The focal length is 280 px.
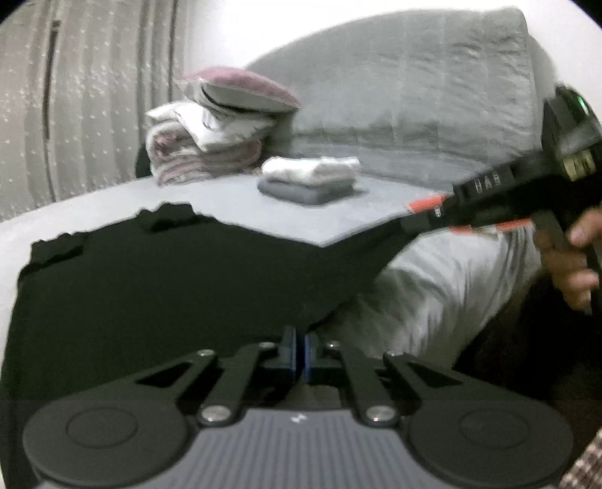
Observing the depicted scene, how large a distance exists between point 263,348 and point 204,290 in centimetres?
16.8

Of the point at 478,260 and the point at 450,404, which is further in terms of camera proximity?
the point at 478,260

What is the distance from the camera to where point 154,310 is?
0.222 m

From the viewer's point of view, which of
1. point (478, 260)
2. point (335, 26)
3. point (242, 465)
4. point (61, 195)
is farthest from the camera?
point (61, 195)

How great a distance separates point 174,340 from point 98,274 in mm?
194

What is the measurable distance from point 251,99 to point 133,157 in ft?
5.701

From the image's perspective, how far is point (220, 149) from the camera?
1000mm

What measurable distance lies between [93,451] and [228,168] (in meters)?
1.168

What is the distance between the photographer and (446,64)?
54.7 cm

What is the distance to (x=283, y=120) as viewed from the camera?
41.36 inches

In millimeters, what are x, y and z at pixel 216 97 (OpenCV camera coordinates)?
(-295, -608, 867)

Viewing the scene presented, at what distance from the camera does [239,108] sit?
3.192ft

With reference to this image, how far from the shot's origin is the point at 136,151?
2.035m

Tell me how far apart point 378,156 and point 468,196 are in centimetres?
66.1

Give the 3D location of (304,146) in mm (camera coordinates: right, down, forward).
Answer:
(25, -441, 991)

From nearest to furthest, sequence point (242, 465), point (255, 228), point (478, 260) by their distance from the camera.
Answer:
point (242, 465) < point (478, 260) < point (255, 228)

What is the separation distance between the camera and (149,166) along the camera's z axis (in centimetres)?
171.5

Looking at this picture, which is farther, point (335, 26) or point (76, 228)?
point (335, 26)

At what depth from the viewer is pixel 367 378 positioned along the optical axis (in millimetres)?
77

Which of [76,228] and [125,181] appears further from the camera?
[125,181]

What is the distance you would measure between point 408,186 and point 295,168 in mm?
305

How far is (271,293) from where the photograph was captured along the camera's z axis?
9.51 inches

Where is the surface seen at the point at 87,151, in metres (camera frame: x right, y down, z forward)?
(-1.779, -0.957, 1.745)
